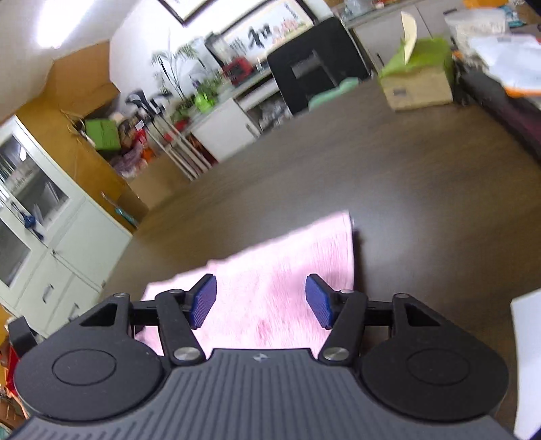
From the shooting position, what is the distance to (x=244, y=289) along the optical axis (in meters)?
0.230

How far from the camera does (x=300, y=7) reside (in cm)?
134.8

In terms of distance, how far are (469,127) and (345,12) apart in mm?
1709

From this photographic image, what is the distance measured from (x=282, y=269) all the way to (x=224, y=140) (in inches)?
63.63

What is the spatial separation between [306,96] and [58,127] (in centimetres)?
196.4

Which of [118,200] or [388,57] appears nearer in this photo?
[388,57]

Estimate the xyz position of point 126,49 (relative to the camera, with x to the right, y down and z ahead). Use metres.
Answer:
(-1.319, -1.679, 1.750)

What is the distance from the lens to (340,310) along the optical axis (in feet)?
0.274

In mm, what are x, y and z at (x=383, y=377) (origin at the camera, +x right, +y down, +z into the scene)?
(28, 36, 45)

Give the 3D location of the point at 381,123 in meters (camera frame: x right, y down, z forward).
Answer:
(0.153, -0.128, 0.284)

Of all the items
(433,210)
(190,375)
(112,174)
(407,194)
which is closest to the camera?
(190,375)

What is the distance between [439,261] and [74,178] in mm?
2157

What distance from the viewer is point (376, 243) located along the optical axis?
0.179 metres

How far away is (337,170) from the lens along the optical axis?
27.7 centimetres

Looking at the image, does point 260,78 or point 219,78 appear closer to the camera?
point 260,78

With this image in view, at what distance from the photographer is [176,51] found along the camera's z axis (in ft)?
5.236

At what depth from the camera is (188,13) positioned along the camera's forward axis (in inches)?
58.43

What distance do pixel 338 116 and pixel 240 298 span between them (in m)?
0.319

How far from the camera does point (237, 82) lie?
1611 mm

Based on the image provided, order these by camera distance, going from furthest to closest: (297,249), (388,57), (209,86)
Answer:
(209,86), (388,57), (297,249)

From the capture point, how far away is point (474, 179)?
0.145 meters

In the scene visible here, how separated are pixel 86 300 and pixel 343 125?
1448 mm

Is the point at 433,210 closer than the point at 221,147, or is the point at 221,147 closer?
the point at 433,210
